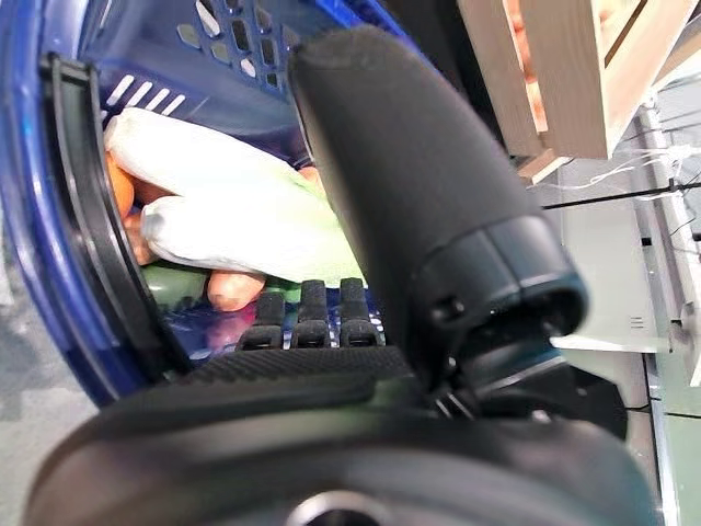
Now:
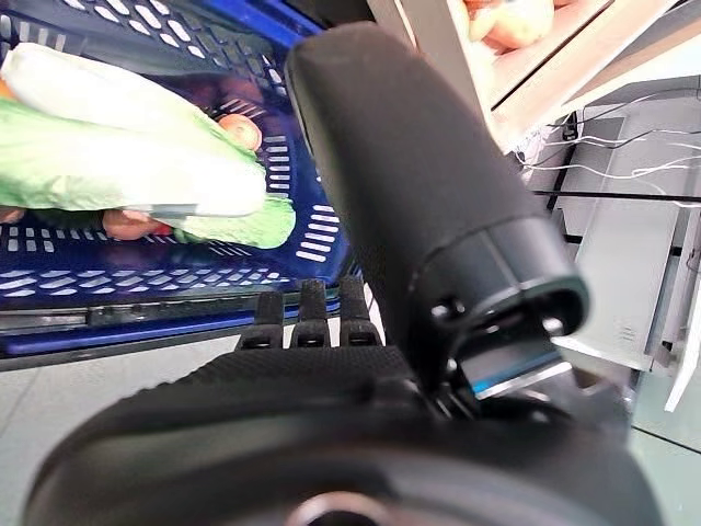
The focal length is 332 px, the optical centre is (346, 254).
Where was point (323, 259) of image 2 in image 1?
hidden
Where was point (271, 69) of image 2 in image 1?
hidden
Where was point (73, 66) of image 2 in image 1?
[182, 129]
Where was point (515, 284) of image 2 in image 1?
on the gripper
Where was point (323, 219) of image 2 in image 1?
hidden
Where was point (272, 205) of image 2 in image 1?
hidden
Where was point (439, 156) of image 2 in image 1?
on the gripper
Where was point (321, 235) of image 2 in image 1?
hidden
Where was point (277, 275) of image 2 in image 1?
hidden
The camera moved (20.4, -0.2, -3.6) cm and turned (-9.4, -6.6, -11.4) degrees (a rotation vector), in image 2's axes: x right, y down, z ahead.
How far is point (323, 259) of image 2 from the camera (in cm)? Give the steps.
In image 1: hidden, so can't triangulate
Depth by eye ~ 46.0 cm
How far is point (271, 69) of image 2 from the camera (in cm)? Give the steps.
In image 1: hidden, so can't triangulate
Depth by eye ~ 38.9 cm
